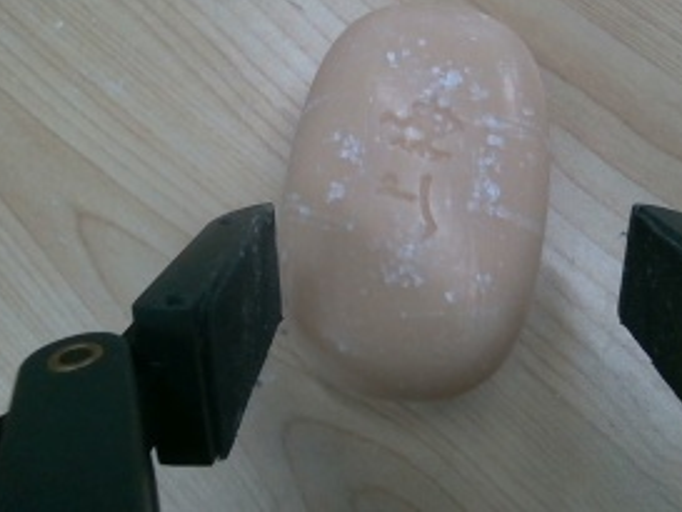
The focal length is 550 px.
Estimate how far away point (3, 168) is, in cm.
14.4
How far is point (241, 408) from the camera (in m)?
0.078
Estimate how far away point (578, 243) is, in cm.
13.4
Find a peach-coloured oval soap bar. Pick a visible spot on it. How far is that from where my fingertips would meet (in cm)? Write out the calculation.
Where the fingertips would meet: pixel (451, 243), depth ≈ 11.2 cm
Peach-coloured oval soap bar: pixel (410, 218), depth ≈ 10.8 cm
Forward = object depth - fingertip depth = 10.8 - 11.2 = -0.4 cm
Right of the fingertips ≈ -0.8 cm
Down from the fingertips ≈ -0.5 cm
Total distance = √(forward² + right² + down²) = √((-0.4)² + (-0.8)² + (-0.5)²) = 1.0 cm
